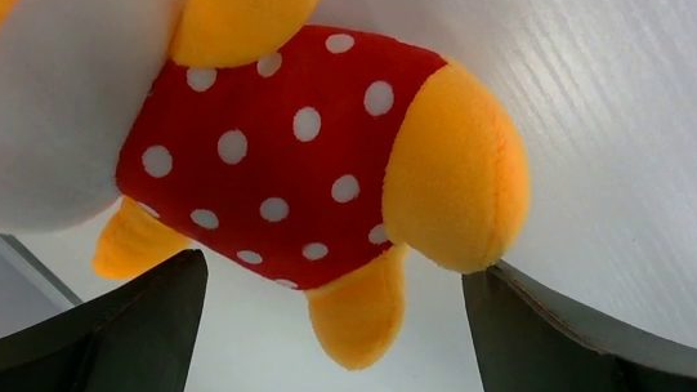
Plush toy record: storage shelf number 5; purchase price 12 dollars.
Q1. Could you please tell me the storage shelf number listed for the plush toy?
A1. Shelf number 5

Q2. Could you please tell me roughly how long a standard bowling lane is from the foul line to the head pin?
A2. It is 60 feet, or about 18.3 metres, from the foul line to the head pin.

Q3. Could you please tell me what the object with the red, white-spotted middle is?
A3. It appears to be a soft plush toy with yellow-orange limbs.

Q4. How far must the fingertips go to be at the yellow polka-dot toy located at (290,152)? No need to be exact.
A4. 2 inches

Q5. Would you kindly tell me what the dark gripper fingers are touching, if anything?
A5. Possibly the plush toy's rounded yellow-orange part

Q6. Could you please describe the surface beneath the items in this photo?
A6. It is a smooth, pale white or light grey surface with a faint streaky grain.

